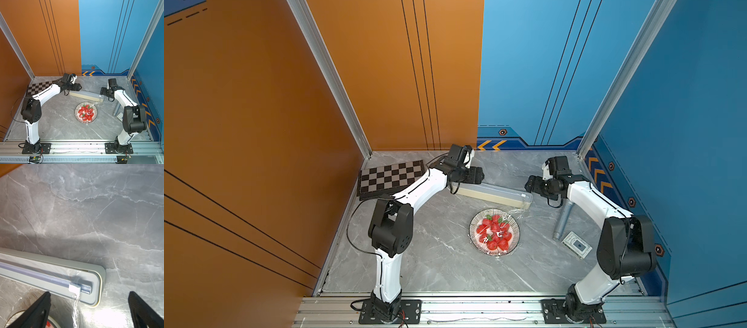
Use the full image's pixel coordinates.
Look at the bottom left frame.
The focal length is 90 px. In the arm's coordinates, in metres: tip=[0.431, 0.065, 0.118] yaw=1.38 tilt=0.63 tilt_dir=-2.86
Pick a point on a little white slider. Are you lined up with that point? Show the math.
Little white slider: at (74, 289)
Spot straight below the gripper: (99, 282)
Error right in the picture ~ -0.042 m
Error up in the picture ~ -0.013 m
Picture right, in the arm's axes = (cos(yaw), sin(yaw)) = (cos(1.38), sin(1.38)) = (0.190, 0.982)
Picture up, in the arm's axes = (-sin(yaw), cos(yaw)) = (-0.982, 0.190)
Move = error right * picture right + error up * picture up = -0.042 * (0.190, 0.982) + (-0.013) * (-0.982, 0.190) = (0.005, -0.044) m
Goal = tip + move = (0.431, 0.065) + (0.005, -0.044) = (0.436, 0.021) m
Length of the move = sqrt(0.005**2 + (-0.044)**2) = 0.044 m
Lined up (within 0.02 m)? 0.044 >= 0.02, so no
